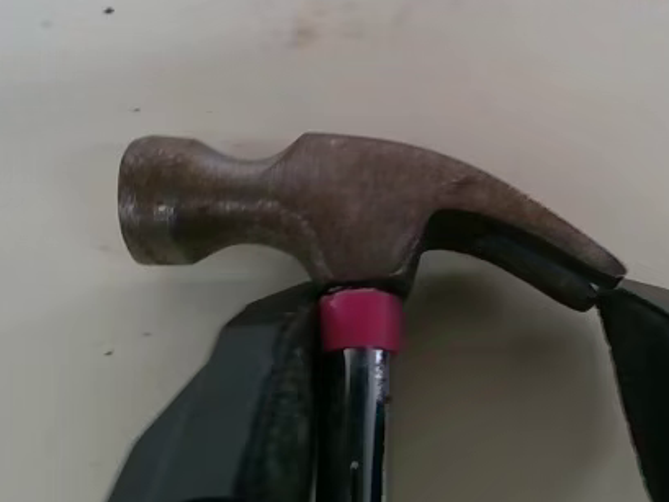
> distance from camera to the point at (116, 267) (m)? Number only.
0.113
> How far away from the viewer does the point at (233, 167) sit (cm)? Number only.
9.8
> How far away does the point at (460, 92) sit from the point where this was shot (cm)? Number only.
12.4
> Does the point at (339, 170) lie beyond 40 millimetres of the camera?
Yes
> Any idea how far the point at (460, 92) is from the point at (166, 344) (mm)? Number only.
71
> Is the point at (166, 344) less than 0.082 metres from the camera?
No
